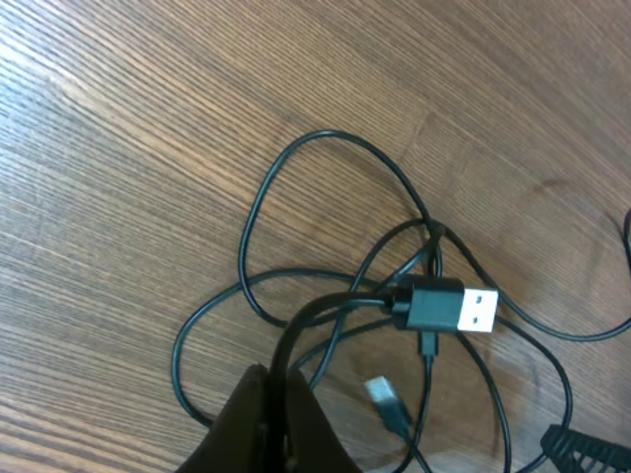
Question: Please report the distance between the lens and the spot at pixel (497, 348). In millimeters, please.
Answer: 279 mm

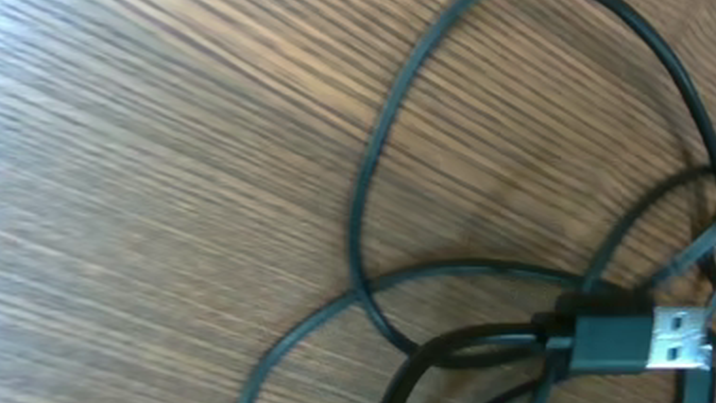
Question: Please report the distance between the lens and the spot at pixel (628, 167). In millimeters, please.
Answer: 172 mm

